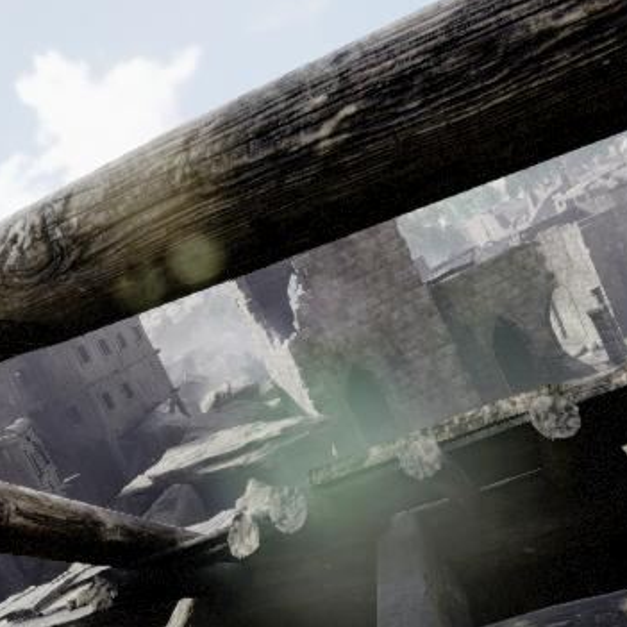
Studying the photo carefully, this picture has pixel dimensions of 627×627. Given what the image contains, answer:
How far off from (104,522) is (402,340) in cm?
1904

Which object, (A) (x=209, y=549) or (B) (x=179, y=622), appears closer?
(A) (x=209, y=549)

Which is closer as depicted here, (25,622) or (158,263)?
(158,263)

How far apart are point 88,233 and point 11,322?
0.41 metres

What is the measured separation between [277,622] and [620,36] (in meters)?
6.65

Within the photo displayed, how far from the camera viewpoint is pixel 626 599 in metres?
3.68

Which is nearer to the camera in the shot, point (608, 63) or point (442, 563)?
point (608, 63)

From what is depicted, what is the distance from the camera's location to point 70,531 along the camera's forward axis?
13.1 feet

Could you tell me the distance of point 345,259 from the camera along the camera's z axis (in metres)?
22.3

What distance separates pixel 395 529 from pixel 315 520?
208 centimetres

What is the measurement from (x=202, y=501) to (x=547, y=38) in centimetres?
2062

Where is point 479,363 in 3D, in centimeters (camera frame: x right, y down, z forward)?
(658, 200, 2484)

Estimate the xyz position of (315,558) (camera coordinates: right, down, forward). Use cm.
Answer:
(-2, 258, 620)

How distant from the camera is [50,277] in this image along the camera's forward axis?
1.56m

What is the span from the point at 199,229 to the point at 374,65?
1.87ft

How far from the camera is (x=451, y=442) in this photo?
4.19 m

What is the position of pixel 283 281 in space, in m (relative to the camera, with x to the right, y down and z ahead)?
(-1.57, -1.56, 27.34)

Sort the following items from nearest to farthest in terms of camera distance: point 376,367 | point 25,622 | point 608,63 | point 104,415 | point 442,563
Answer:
1. point 608,63
2. point 442,563
3. point 25,622
4. point 376,367
5. point 104,415

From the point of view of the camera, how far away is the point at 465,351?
24698 mm

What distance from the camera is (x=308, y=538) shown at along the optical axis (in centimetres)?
526

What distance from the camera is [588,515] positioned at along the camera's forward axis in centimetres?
582

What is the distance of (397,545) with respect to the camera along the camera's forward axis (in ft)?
17.9

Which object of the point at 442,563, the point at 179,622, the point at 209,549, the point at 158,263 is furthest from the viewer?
the point at 442,563
